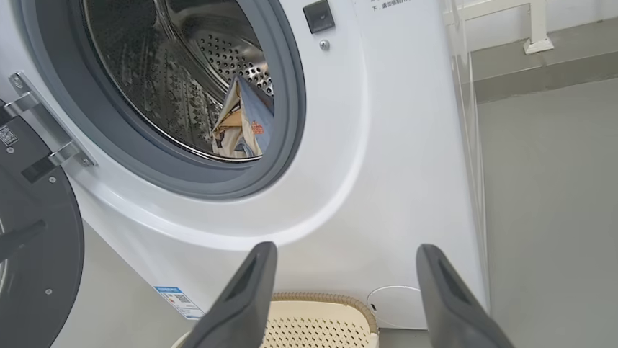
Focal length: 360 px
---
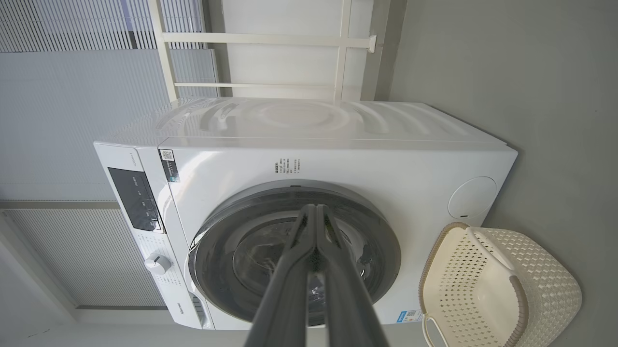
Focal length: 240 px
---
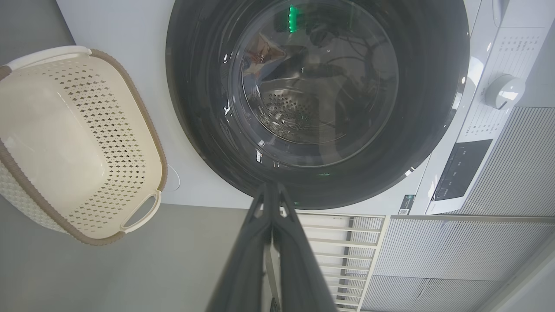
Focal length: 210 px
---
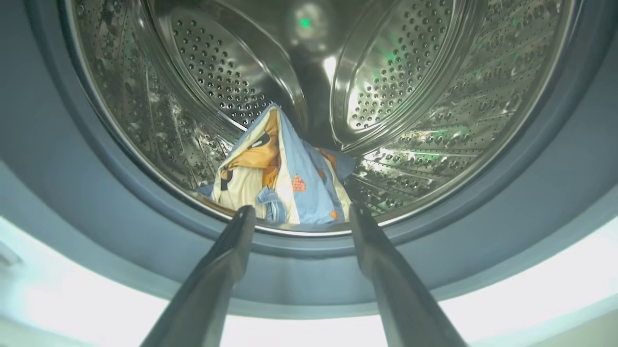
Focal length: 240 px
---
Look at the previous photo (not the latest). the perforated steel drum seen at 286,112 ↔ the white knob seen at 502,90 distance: 0.324 m.
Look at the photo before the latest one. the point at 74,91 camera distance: 0.348 m.
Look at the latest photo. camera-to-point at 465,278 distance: 0.157 m.
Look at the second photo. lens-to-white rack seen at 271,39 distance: 0.782 m.
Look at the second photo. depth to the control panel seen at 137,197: 0.429 m.
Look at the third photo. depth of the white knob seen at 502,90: 0.292 m.
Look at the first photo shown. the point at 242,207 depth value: 0.440 m.
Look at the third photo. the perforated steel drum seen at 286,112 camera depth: 0.397 m.
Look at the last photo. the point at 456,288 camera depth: 0.157 m.
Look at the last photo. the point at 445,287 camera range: 0.164 m.
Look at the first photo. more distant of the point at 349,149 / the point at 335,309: The point at 335,309.
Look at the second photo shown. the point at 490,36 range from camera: 0.484 m.
